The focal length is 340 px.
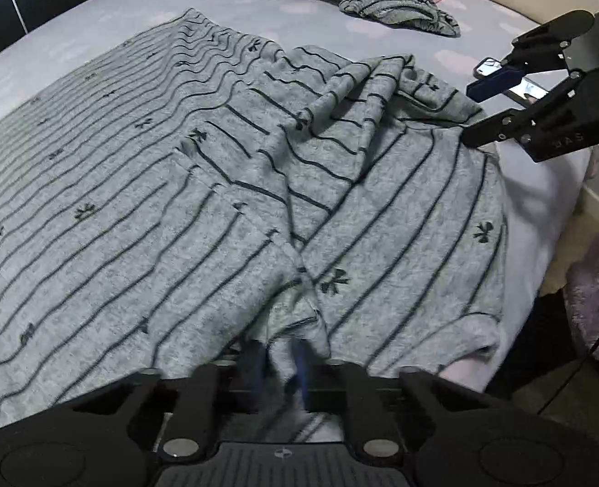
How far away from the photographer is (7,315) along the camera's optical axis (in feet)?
0.578

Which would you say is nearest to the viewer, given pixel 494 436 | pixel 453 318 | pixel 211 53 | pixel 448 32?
pixel 494 436

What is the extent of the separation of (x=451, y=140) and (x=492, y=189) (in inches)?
2.13

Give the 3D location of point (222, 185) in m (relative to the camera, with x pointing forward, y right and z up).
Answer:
(0.208, -0.048, 0.037)

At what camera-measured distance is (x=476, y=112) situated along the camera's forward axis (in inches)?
9.80

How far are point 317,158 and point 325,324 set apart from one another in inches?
4.65

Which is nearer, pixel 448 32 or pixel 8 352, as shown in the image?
pixel 8 352

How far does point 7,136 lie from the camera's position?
12.82 inches

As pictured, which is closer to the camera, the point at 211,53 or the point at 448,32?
the point at 211,53

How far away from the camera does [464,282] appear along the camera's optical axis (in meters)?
0.183

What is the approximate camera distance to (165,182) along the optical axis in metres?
0.239

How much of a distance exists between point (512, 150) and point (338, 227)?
0.206 m

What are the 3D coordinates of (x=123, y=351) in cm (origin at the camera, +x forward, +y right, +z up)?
(16.8, -9.9, -6.0)

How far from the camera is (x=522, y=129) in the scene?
0.589ft

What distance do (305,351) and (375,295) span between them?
0.074m

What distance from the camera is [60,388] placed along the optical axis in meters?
0.151

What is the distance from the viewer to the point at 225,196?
201 millimetres

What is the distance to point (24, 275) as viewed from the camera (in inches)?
7.67

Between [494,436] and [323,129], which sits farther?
[323,129]

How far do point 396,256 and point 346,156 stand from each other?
79mm

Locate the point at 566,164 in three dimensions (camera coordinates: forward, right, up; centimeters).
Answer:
(26.9, 27.9, 8.8)

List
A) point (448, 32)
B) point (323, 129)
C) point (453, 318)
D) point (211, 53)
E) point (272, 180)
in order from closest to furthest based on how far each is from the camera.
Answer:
point (453, 318) < point (272, 180) < point (323, 129) < point (211, 53) < point (448, 32)

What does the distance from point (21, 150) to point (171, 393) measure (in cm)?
39.8
